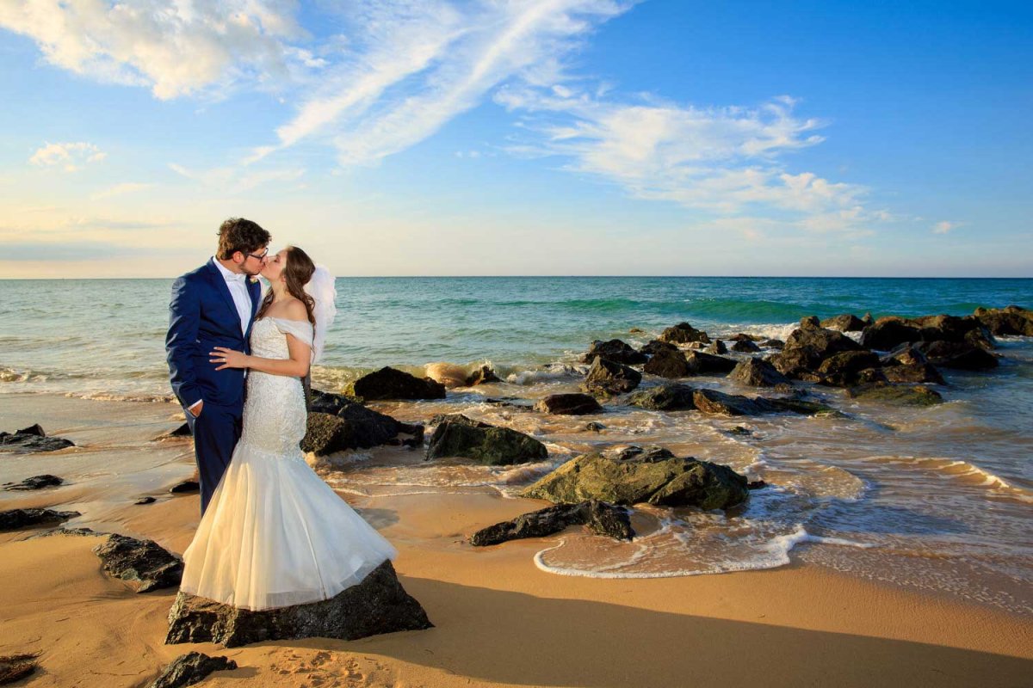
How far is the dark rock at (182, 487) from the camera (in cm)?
730.9
